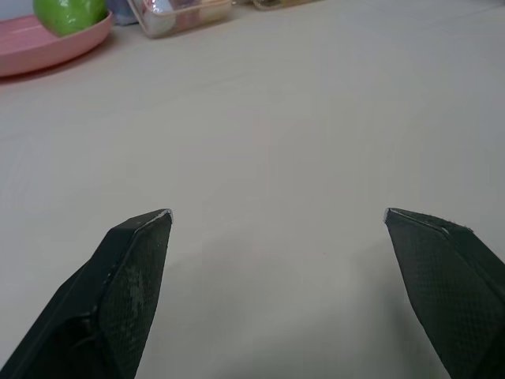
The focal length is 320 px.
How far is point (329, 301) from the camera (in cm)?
10.8
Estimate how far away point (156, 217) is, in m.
0.088
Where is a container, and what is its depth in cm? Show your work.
Location: (162, 17)
Edge pixels: (138, 18), (220, 18)
Apparent span = 220 - 138 = 82 px
True span ≈ 10.4 cm
Depth = focal length × true span / apparent span = 320 × 10.4 / 82 = 40.6 cm
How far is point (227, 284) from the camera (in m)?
0.115
